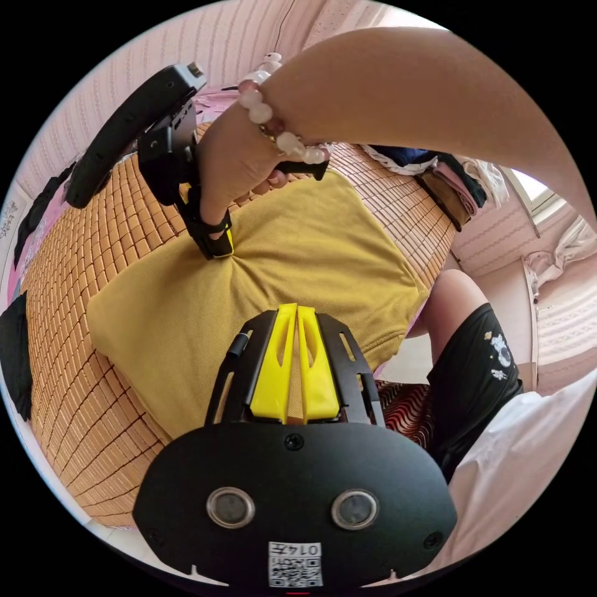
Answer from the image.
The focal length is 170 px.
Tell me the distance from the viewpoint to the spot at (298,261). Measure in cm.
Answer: The spot at (298,261) lies at roughly 20.8cm from the camera.
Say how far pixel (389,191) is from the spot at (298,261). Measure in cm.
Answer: distance from pixel (389,191) to the spot at (298,261) is roughly 33.0cm
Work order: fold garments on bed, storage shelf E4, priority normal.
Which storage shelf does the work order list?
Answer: The work order lists storage shelf E4.
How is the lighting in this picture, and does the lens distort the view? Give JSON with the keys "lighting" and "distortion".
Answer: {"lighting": "bright indoor light", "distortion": "strong fisheye curve in a circular frame"}
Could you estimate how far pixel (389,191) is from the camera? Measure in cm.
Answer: From the viewpoint of this photo, pixel (389,191) is 33.4cm away.
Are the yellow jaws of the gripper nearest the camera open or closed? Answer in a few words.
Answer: Closed, or nearly so.
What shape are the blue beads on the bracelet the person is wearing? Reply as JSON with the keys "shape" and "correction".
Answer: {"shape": "round", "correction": "The beads are pink and white, not blue."}
